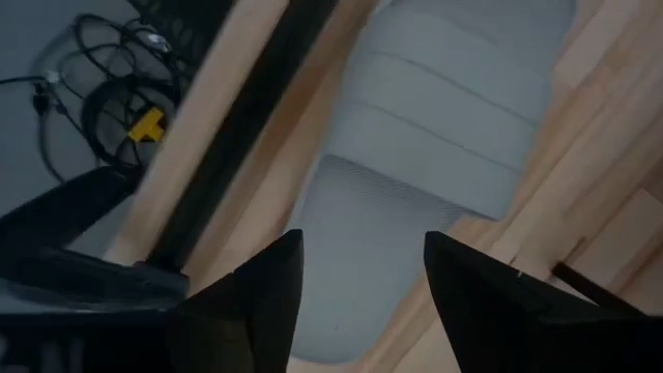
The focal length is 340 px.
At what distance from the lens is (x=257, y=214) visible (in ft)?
0.65

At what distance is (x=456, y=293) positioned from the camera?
0.274 ft

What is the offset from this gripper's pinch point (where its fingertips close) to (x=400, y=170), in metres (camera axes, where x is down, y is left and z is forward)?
(-0.027, -0.017, 0.028)

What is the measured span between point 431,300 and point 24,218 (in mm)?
246

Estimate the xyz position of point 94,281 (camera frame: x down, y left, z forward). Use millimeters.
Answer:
(44, 113, 157)

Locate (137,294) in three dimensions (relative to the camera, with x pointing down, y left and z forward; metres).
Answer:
(0.052, 0.096, 0.163)

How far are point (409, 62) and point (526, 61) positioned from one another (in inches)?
2.15

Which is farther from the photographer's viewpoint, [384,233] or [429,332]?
[429,332]

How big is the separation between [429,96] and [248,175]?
0.11 metres

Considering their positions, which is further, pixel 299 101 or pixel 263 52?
pixel 299 101

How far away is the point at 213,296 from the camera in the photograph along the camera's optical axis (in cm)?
6.3

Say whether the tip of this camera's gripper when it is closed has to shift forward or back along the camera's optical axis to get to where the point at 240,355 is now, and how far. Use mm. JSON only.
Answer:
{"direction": "back", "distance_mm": 55}

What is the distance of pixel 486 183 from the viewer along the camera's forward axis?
14.7 cm

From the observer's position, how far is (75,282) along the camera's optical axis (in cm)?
15.3

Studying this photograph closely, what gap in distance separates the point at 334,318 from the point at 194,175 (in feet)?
0.41

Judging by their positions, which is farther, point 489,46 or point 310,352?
point 310,352

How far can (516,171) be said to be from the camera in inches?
5.94

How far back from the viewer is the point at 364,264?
207 millimetres

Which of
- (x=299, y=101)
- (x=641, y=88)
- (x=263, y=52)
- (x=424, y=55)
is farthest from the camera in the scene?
(x=641, y=88)

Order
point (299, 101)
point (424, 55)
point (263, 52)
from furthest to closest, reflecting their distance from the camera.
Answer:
point (299, 101)
point (263, 52)
point (424, 55)

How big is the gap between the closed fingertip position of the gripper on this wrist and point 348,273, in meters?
0.10

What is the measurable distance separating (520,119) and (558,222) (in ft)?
0.43

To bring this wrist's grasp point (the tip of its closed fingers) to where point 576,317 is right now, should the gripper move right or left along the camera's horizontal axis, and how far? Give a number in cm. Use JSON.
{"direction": "right", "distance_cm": 3.0}

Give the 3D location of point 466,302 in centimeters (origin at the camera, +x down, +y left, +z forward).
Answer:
(2.7, -3.1, 7.8)

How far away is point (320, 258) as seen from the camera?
20.1 centimetres

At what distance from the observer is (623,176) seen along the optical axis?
23.0cm

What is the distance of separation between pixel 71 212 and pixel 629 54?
0.33 metres
